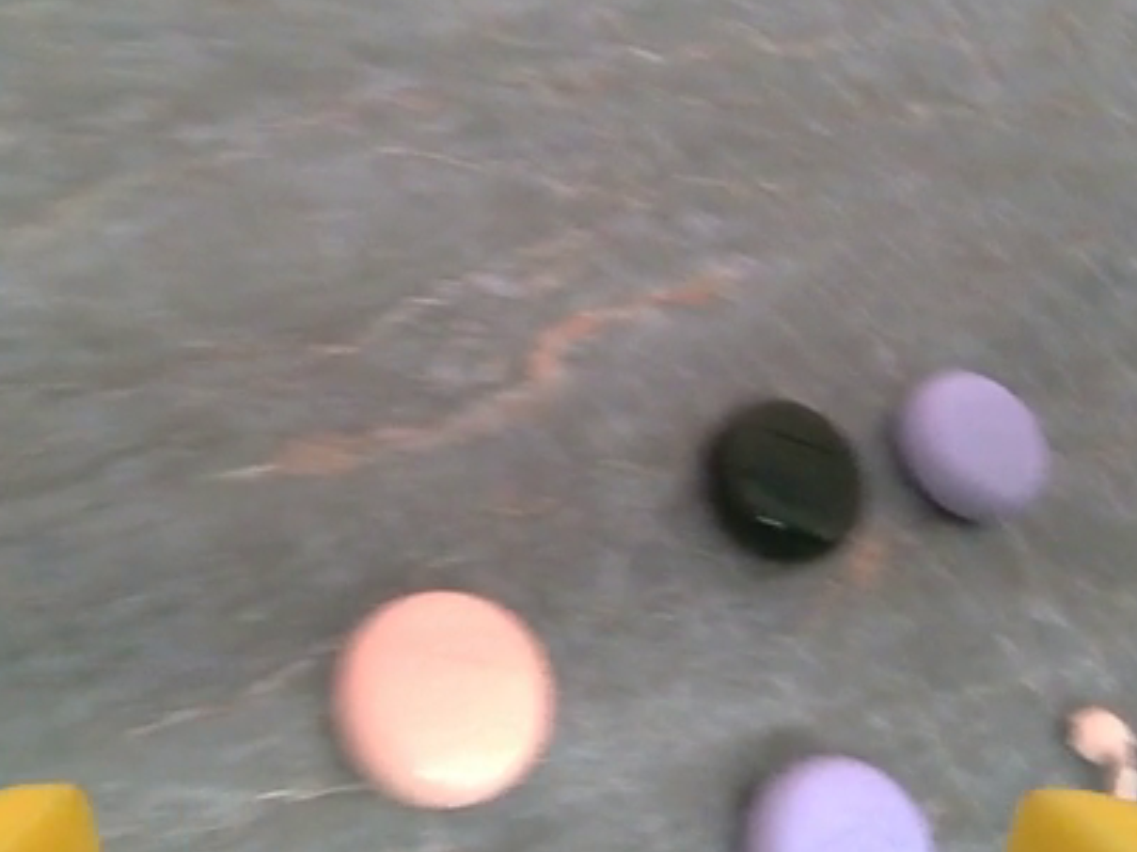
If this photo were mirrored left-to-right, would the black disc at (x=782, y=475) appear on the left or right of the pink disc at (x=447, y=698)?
left
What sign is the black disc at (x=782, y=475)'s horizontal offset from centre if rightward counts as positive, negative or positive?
positive
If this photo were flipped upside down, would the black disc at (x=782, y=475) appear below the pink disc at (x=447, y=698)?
yes
